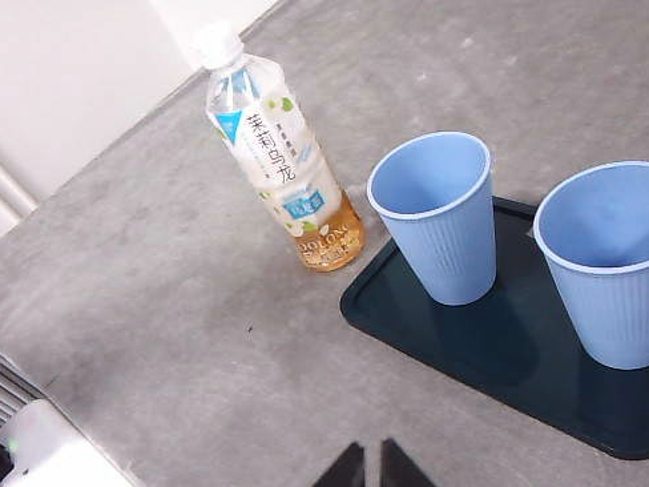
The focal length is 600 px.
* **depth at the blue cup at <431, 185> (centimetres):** 43.5
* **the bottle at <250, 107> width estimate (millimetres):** 58
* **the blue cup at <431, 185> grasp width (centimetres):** 7.3
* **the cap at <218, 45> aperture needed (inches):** 1.0
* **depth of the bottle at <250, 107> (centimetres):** 40.8
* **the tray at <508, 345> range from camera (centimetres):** 42.0
